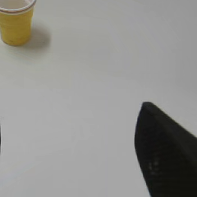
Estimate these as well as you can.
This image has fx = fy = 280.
1. side-to-side offset of the cup at (x=12, y=12) from fingertips
In centimetres, please.
Left 7.3 centimeters.
2. Tool tip moves 10 centimeters along its heading. Still short of the cup at (x=12, y=12) afterwards?
Yes.
